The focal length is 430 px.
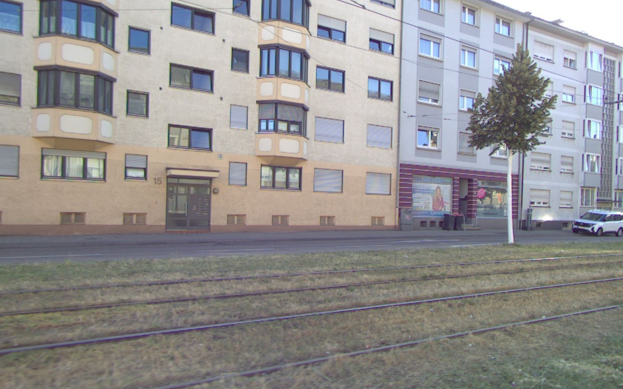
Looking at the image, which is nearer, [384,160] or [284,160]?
[284,160]

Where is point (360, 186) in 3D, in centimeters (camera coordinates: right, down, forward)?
(288, -46, 2588)

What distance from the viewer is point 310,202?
79.2 feet

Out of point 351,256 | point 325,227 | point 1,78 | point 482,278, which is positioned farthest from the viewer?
point 325,227

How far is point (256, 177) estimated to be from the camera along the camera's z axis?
2244cm

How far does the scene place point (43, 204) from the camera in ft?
57.6

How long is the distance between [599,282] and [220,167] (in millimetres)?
16480

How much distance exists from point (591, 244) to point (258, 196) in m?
15.0

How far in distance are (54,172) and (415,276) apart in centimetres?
1581

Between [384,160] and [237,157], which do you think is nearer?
[237,157]

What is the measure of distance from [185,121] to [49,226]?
732 cm

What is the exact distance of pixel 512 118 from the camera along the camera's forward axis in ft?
56.6

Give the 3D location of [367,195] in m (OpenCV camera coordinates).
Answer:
(3.37, 0.03, 26.21)

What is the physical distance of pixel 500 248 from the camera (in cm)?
1528

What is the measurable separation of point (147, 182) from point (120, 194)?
123 cm

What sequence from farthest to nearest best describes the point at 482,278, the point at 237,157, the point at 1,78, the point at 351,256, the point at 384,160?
the point at 384,160 → the point at 237,157 → the point at 1,78 → the point at 351,256 → the point at 482,278

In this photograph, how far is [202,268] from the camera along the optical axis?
8672 mm

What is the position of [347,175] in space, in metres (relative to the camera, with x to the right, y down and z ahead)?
(2.04, -1.04, 25.36)

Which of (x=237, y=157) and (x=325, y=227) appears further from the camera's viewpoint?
(x=325, y=227)

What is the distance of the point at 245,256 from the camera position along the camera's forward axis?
10925mm

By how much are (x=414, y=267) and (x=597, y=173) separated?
3678 cm

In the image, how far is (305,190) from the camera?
23.9 m

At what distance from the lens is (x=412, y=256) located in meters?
11.8
